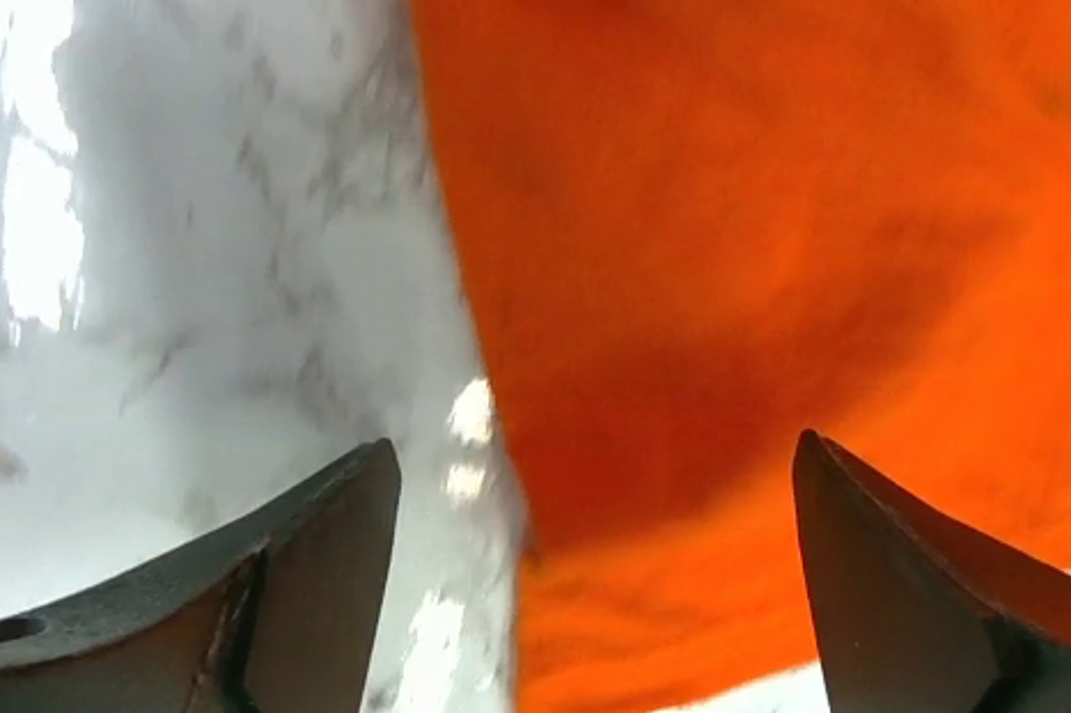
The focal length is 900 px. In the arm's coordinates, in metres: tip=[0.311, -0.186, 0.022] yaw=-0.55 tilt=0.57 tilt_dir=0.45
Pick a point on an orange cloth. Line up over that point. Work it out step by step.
Orange cloth: pixel (886, 124)
Spot straight below the gripper: (568, 430)
Error right in the image ~ 0.056 m
Error up in the image ~ 0.051 m
Image right, in the arm's axes = (cos(yaw), sin(yaw)) = (cos(-0.55), sin(-0.55)) = (0.853, -0.523)
Image up, in the arm's axes = (-sin(yaw), cos(yaw)) = (0.523, 0.853)
Move = error right * image right + error up * image up = 0.056 * (0.853, -0.523) + 0.051 * (0.523, 0.853) = (0.074, 0.014) m
Goal = tip + move = (0.311, -0.186) + (0.074, 0.014) = (0.385, -0.172) m
Distance to move = sqrt(0.074**2 + 0.014**2) = 0.075 m
Lined up before the move (within 0.02 m)? 0.075 >= 0.02, so no
